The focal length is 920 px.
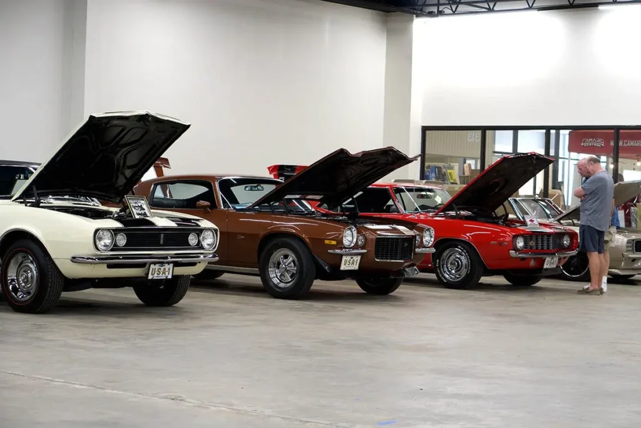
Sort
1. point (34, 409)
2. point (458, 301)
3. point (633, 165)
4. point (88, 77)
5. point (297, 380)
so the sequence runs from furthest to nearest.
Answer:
point (633, 165)
point (88, 77)
point (458, 301)
point (297, 380)
point (34, 409)

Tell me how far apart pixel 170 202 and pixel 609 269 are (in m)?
6.63

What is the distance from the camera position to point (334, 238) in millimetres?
9750

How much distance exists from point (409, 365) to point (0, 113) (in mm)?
11539

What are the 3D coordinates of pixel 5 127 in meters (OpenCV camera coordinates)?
(-5.41, -1.48, 15.83)

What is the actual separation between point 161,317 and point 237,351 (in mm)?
1985

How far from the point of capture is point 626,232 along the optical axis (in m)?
13.9

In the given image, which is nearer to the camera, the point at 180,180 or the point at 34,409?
the point at 34,409

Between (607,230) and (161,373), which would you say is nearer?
(161,373)

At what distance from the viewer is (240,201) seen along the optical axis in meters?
11.0

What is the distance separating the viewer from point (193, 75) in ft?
59.4

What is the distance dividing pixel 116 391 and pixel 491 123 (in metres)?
17.3

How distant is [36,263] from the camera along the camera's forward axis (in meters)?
8.01

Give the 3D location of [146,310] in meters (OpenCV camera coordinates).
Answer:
(-1.68, 0.93, 8.93)

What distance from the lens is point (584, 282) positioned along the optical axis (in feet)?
45.9

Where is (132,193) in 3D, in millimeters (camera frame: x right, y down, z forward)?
(-2100, -224, 10297)

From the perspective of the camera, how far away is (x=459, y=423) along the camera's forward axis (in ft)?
15.3

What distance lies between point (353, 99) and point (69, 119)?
278 inches

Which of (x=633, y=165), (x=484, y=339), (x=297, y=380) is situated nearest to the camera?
(x=297, y=380)

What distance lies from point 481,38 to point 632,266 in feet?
30.5

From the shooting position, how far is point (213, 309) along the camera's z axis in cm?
914

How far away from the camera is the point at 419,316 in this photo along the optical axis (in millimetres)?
9133

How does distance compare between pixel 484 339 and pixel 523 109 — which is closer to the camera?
pixel 484 339
